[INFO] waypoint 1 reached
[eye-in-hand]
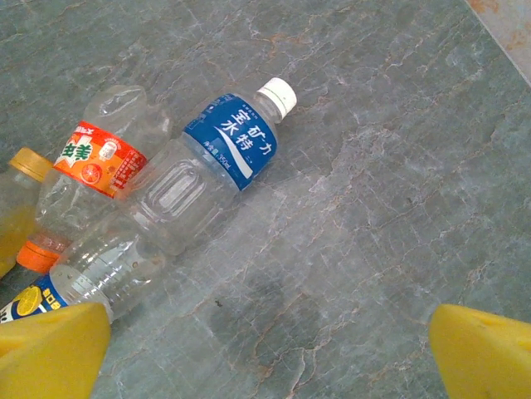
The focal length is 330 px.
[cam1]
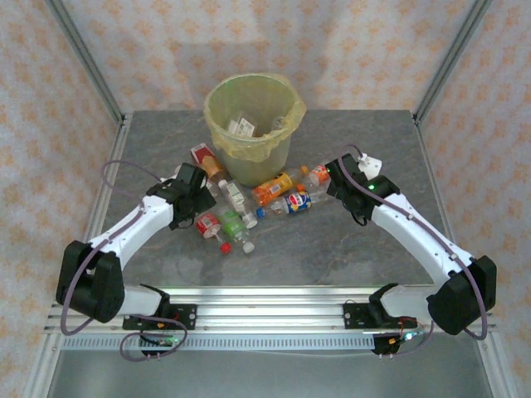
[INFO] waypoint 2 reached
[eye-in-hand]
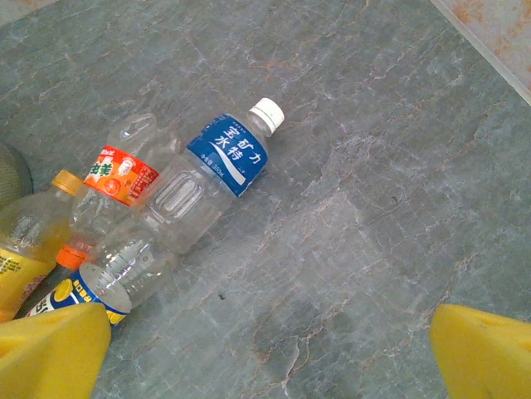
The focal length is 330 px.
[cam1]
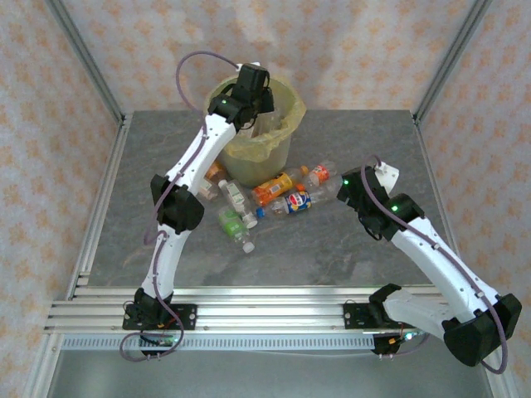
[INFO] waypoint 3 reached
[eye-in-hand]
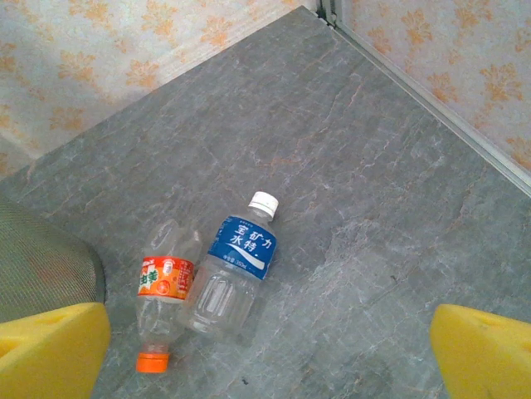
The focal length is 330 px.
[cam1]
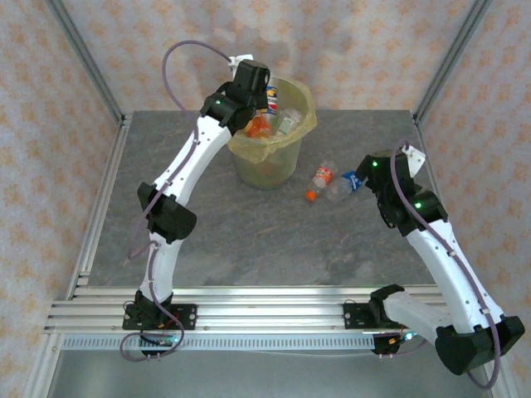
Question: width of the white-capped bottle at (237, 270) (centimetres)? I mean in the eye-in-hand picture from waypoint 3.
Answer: 6.4 cm

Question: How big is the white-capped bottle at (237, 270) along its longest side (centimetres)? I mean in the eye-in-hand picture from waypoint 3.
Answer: 15.6 cm

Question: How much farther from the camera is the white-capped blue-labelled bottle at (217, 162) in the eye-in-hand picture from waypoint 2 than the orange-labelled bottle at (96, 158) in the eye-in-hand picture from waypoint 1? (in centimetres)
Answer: 4.2 cm

